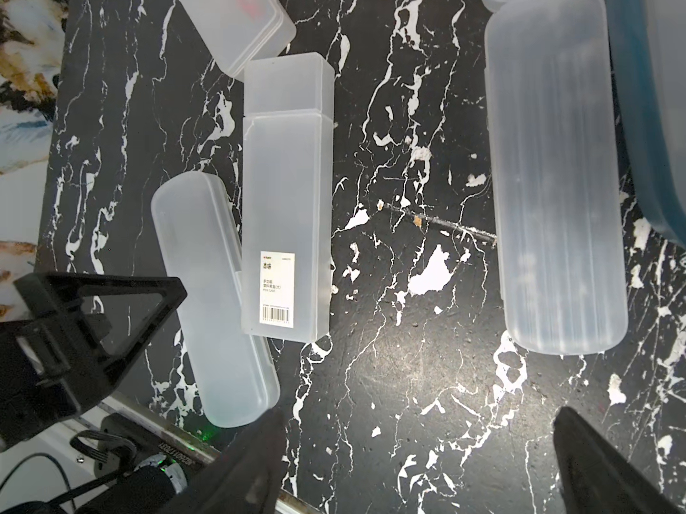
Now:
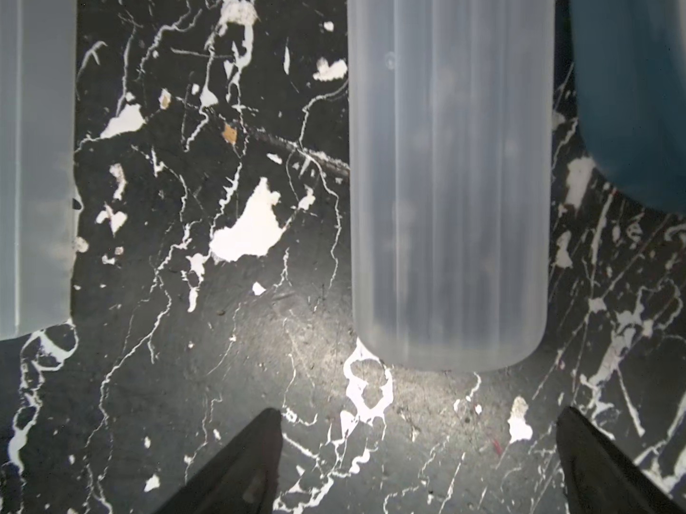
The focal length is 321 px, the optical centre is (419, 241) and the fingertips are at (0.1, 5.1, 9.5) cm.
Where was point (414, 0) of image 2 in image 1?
[528, 138]
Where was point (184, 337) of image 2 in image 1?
[394, 341]
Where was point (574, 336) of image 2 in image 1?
[650, 332]
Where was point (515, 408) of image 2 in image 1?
[612, 382]
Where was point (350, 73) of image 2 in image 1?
[493, 180]
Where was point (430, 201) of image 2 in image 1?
[545, 251]
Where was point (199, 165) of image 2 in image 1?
[400, 240]
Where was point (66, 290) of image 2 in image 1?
[327, 315]
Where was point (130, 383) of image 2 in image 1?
[363, 369]
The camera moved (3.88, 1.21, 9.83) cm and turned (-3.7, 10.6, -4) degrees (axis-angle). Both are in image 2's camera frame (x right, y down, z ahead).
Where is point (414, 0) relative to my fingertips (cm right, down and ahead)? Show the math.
Match in image 1: (528, 138)
Lens distortion: small
With the camera's turn undone = (528, 138) rotated by (3.7, -10.6, 4) degrees = (474, 126)
Disparity in y = 126 − 0 = 126 px
Pixels from centre = 126 − 241 = -115 px
Depth = (focal length × move down − pixels from centre × move ahead) ÷ disparity = (321 × 1.21 − (-115) × 9.83) ÷ 126 = (388.41 − (-1130.45)) ÷ 126 = 1518.86 ÷ 126 = 12.1 cm
Right of the camera ≈ -0.2 cm
Down from the camera ≈ -8.5 cm
From the fingertips = (right, down, depth) − fingertips = (-0.2, -8.5, 12.1) − (0.1, 5.1, 9.5) = (-0.3, -13.6, 2.6) cm
If I closed now, would that point be between the fingertips? no
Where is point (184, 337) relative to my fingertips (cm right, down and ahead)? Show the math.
Match in image 1: (394, 341)
Lens distortion: small
With the camera's turn undone = (394, 341) rotated by (3.7, -10.6, 4) degrees = (327, 318)
Disparity in x = 327 − 184 = 143 px
Pixels from centre = 327 − 419 = -92 px
Depth = (focal length × move right − pixels from centre × move ahead) ÷ disparity = (321 × 3.88 − (-92) × 9.83) ÷ 143 = (1245.48 − (-904.36)) ÷ 143 = 2149.84 ÷ 143 = 15.0 cm
Right of the camera ≈ -11.0 cm
Down from the camera ≈ 4.2 cm
From the fingertips = (right, down, depth) − fingertips = (-11.0, 4.2, 15.0) − (0.1, 5.1, 9.5) = (-11.1, -0.9, 5.5) cm
If I closed now, would that point be between the fingertips? no
